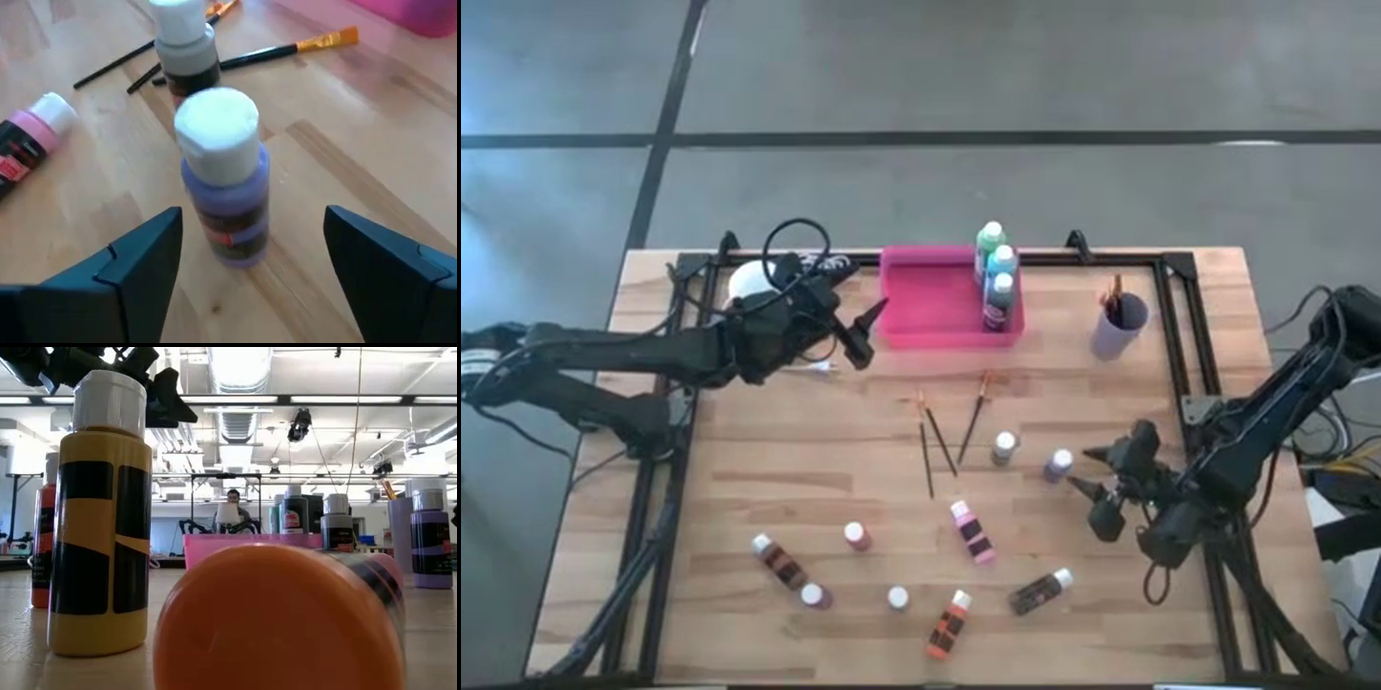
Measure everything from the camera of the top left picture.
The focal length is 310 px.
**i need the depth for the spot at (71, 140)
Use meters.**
Looks like 0.238 m.

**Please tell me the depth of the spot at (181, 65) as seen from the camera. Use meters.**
0.168 m or so.

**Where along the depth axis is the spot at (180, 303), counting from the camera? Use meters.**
The spot at (180, 303) sits about 0.161 m away.

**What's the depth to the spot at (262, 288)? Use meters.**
Close to 0.161 m.

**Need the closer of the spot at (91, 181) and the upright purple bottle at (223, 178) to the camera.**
the upright purple bottle at (223, 178)

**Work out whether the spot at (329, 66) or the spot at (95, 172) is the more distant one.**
It's the spot at (329, 66).

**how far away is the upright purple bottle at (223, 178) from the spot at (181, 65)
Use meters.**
Straight line: 0.092 m.

